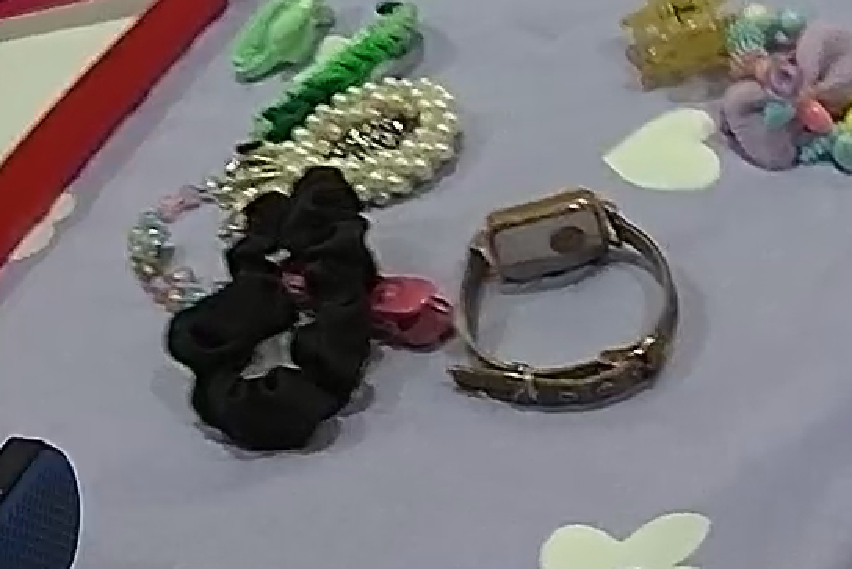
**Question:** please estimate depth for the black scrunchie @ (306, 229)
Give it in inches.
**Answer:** approximately 10.6 inches

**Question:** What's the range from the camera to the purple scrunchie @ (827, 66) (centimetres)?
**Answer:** approximately 27.9 centimetres

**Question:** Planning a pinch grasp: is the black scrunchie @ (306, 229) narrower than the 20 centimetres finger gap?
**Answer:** yes

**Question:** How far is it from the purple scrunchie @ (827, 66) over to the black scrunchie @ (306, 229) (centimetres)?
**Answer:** approximately 16.3 centimetres

